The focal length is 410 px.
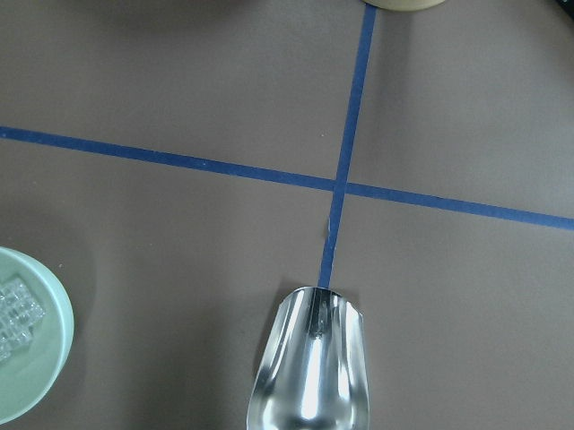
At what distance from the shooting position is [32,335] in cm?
34.4

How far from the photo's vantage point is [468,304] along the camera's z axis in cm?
36.2

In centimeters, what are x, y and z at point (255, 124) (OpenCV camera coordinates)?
(-2.8, -7.7, 35.5)

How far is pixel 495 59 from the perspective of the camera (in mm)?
358

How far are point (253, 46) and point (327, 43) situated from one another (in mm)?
64

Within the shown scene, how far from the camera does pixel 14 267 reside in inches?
13.30

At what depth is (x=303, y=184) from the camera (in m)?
0.356

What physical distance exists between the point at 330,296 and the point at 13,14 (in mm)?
358

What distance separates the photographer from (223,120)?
1.161ft

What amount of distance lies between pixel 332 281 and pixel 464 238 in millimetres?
121

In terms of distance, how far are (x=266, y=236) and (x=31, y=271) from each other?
0.188 m

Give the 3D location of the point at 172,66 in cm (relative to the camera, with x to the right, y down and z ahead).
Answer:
(-9.8, -12.5, 35.2)

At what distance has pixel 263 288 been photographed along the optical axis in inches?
14.07

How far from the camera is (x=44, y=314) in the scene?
0.344 metres

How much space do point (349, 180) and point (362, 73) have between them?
0.303 feet

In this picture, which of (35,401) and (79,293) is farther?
(79,293)

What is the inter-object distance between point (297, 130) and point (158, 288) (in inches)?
7.10

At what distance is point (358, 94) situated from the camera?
0.356 meters

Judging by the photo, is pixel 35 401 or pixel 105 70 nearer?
pixel 35 401

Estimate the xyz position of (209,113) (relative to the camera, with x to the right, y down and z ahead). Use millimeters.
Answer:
(-67, -86, 354)
